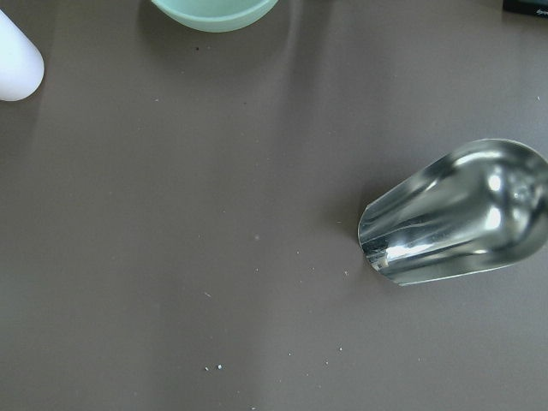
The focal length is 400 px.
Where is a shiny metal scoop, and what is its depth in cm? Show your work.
Location: (453, 213)
Edge pixels: (444, 155), (466, 274)
Size in the image = √((466 - 444)² + (274 - 155)²) = 121 px
Actual size ≈ 9.5 cm
Depth = focal length · actual size / size in the image = 400 · 9.5 / 121 = 31.4 cm
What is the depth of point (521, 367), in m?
0.327
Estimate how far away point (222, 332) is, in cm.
33.5
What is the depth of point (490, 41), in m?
0.346
